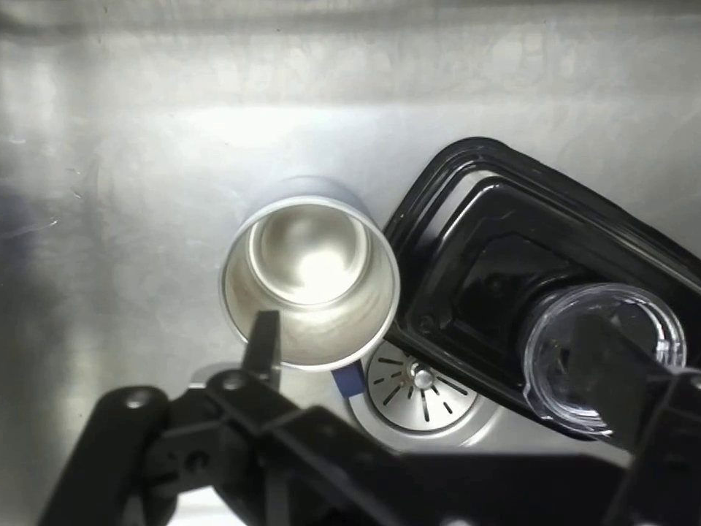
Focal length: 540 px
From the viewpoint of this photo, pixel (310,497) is 10 cm away.
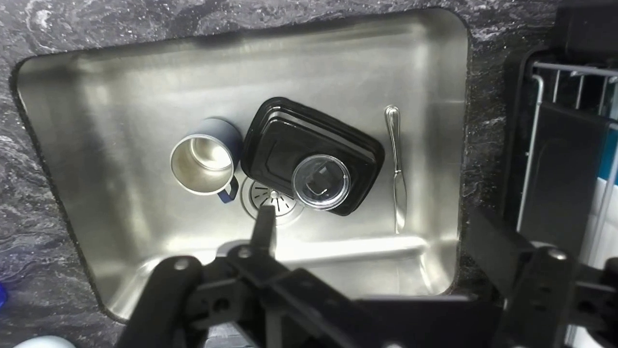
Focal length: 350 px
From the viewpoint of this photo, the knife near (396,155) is 58 cm away.
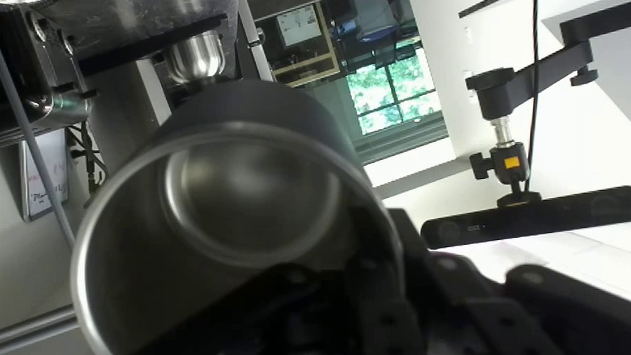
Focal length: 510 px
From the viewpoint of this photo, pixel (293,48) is 497 cm away.
